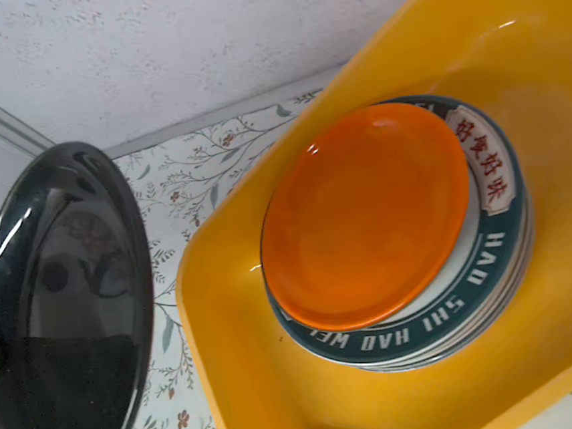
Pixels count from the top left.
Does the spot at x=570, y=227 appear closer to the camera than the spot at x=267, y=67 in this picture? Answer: yes
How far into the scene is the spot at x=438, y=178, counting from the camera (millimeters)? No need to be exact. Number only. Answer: 283
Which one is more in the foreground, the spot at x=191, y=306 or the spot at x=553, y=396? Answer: spot at x=553, y=396
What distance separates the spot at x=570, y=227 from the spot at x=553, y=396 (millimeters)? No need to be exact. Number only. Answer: 128
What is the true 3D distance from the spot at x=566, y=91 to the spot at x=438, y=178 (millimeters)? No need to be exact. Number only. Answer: 121
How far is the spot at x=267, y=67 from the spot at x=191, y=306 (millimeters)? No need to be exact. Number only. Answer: 294
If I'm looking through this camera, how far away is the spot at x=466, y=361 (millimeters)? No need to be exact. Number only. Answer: 291
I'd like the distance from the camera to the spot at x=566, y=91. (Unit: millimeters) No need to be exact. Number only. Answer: 331
